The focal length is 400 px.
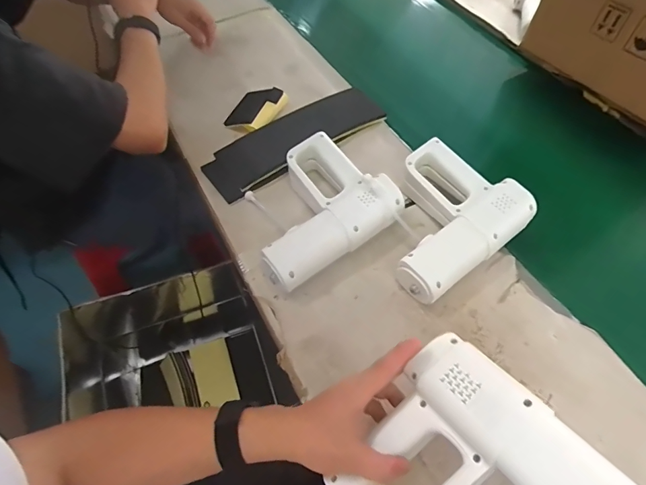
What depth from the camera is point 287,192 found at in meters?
0.618

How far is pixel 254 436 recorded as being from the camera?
37.2 centimetres

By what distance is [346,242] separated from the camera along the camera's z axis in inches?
20.84

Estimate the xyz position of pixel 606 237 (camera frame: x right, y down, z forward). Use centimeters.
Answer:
(62.5, -1.1, 87.9)

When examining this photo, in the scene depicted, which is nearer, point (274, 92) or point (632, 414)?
point (632, 414)

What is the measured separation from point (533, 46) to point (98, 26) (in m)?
1.078

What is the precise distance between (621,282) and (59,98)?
1.084m

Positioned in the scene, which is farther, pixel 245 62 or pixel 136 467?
pixel 245 62

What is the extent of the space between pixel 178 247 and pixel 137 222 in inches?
7.90

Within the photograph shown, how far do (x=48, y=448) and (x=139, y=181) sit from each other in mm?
566

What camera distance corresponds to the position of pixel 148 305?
987mm

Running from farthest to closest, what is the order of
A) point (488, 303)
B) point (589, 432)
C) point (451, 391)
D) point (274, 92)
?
point (274, 92) → point (488, 303) → point (589, 432) → point (451, 391)

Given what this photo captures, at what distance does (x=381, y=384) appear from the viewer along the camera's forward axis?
354mm

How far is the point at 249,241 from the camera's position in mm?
596

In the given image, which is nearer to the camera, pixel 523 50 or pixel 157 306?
pixel 523 50

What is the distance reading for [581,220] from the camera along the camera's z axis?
890 mm

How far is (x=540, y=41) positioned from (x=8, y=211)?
42.93 inches

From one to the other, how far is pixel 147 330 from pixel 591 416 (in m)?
0.978

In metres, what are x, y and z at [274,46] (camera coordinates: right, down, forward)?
(-0.108, -0.436, 0.886)

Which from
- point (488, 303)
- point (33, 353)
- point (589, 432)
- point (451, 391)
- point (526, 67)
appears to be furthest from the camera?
point (33, 353)

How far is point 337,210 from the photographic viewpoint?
1.794 feet

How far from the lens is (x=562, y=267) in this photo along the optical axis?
36.73 inches

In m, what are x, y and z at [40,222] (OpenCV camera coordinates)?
(-0.579, -0.041, 0.816)
